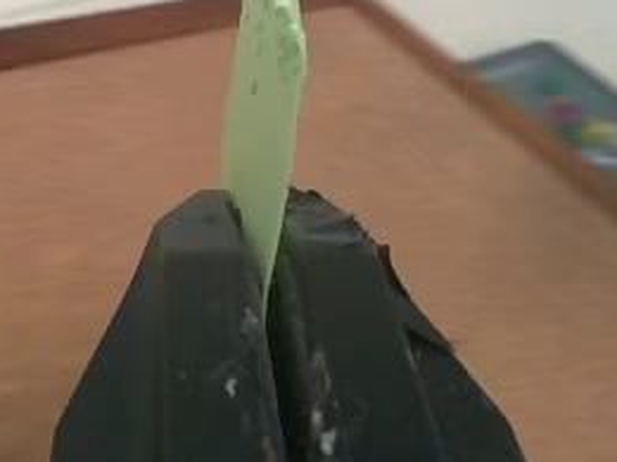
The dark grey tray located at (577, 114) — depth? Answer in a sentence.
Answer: Looking through the camera, the dark grey tray located at (577, 114) is about 46.1 cm away.
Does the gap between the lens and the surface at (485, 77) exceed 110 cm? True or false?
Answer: False
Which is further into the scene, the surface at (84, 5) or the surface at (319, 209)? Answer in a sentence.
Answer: Checking the surface at (84, 5) against the surface at (319, 209), the farther from the camera turns out to be the surface at (84, 5).
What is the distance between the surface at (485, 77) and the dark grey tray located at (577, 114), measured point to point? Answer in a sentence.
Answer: Going straight from the surface at (485, 77) to the dark grey tray located at (577, 114) covers 4.9 cm.
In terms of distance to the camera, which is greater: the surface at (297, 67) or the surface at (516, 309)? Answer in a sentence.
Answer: Comparing the surface at (297, 67) with the surface at (516, 309), the object at greater depth is the surface at (516, 309).
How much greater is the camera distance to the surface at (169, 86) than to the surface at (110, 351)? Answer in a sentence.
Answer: The range offset of the surface at (169, 86) beyond the surface at (110, 351) is 24.2 cm.
